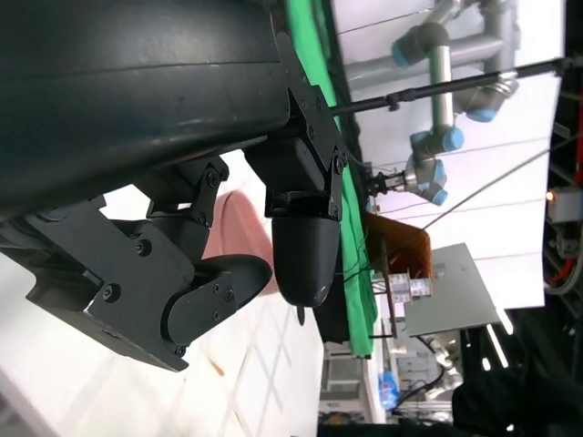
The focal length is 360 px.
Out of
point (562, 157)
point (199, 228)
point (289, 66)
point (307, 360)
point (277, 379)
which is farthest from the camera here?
point (562, 157)

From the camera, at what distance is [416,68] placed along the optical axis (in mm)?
1573

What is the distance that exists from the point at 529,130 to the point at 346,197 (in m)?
1.519

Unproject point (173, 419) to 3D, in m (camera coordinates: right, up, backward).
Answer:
(-0.108, -0.177, -0.316)

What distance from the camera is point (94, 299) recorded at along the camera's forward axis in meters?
0.075

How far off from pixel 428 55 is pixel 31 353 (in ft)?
4.659

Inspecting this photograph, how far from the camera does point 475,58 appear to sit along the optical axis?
60.30 inches

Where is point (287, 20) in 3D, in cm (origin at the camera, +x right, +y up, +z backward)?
(-2.1, 45.9, -82.9)

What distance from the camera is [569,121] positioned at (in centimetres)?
325.8

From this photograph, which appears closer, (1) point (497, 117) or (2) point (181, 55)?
(2) point (181, 55)

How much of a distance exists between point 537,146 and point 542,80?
360mm

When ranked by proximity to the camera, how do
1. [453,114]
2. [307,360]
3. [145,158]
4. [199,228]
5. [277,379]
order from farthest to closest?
[453,114] > [307,360] > [277,379] > [199,228] > [145,158]

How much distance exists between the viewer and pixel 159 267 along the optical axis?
0.091m

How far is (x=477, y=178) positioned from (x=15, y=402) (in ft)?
7.565

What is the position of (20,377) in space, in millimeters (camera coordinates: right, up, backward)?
(-153, -88, -198)

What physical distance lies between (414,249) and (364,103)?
1.719 ft

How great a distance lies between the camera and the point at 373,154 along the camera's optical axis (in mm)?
2030

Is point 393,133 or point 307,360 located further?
point 393,133

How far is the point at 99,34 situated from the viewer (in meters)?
0.057

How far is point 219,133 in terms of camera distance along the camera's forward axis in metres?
0.078

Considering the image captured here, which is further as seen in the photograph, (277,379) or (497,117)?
(497,117)

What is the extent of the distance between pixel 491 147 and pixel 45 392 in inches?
88.83

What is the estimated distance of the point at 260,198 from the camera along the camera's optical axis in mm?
644
